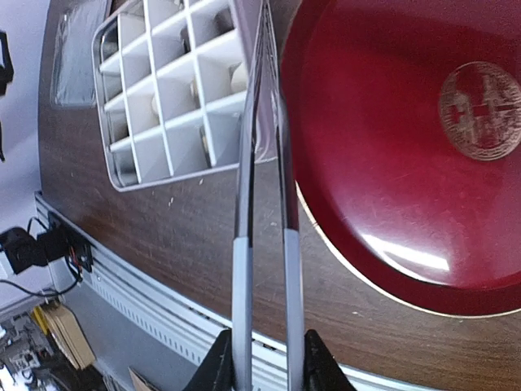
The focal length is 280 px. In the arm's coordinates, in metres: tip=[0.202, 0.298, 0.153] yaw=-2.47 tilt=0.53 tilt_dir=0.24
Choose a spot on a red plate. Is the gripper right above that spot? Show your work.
Red plate: at (402, 90)
Spot straight below the gripper: (347, 234)
Error right in the image ≈ 0.038 m
Error up in the image ≈ 0.108 m
Image right, in the arm's axes = (cos(yaw), sin(yaw)) = (cos(-2.47), sin(-2.47)) = (-0.783, -0.622)
Image up, in the arm's axes = (-sin(yaw), cos(yaw)) = (0.622, -0.783)
Move = error right × image right + error up × image up = 0.038 × (-0.783, -0.622) + 0.108 × (0.622, -0.783) = (0.037, -0.108) m
New position = tip + move = (0.202, 0.298) + (0.037, -0.108) = (0.239, 0.190) m
Length of the move = √(0.037² + (-0.108)²) = 0.114 m
Lined up (within 0.02 m)? 0.114 ≥ 0.02, so no
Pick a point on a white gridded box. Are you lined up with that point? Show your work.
White gridded box: at (171, 85)
Spot straight below the gripper: (347, 234)
Error right in the image ≈ -0.144 m
Error up in the image ≈ 0.122 m
Image right, in the arm's axes = (cos(yaw), sin(yaw)) = (cos(-2.47), sin(-2.47)) = (-0.783, -0.622)
Image up, in the arm's axes = (-sin(yaw), cos(yaw)) = (0.622, -0.783)
Move = error right × image right + error up × image up = -0.144 × (-0.783, -0.622) + 0.122 × (0.622, -0.783) = (0.189, -0.006) m
New position = tip + move = (0.202, 0.298) + (0.189, -0.006) = (0.391, 0.292) m
Length of the move = √(0.189² + (-0.006)²) = 0.189 m
Lined up (within 0.02 m)? 0.189 ≥ 0.02, so no
